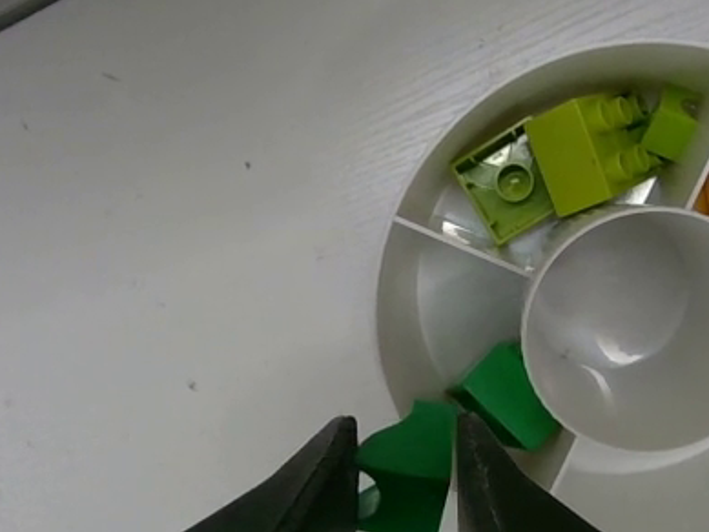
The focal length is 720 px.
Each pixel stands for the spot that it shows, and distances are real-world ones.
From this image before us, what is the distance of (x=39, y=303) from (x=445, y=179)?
0.663 ft

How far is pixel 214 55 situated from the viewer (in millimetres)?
314

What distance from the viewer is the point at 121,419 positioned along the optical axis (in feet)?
1.108

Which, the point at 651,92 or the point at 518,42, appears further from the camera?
the point at 518,42

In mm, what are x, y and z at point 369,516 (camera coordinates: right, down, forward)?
(3, 52, 146)

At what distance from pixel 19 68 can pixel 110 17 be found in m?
0.048

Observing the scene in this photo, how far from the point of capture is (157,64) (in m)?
0.320

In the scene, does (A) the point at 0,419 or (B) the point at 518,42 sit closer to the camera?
(B) the point at 518,42

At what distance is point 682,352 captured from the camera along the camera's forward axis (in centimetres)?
22.6

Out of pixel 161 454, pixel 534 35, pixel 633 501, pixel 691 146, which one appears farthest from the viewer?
pixel 161 454

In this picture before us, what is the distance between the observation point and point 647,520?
220 mm

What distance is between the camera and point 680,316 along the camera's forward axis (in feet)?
0.810

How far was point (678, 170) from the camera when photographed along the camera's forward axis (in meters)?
0.217

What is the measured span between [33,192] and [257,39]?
122 mm

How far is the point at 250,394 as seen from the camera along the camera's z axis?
0.322m

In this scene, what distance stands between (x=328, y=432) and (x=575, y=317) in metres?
0.155

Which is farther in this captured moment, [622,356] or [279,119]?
[279,119]

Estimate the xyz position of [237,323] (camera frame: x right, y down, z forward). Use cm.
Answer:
(-5.0, 2.6, 32.1)

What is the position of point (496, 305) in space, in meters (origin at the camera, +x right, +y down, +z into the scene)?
(0.056, 0.016, 0.280)

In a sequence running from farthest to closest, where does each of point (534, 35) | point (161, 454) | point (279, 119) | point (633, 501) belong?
1. point (161, 454)
2. point (279, 119)
3. point (534, 35)
4. point (633, 501)

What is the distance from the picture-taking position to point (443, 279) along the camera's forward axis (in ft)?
0.914

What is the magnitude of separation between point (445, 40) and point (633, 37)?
0.237ft

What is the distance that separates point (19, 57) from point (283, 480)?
0.289 metres
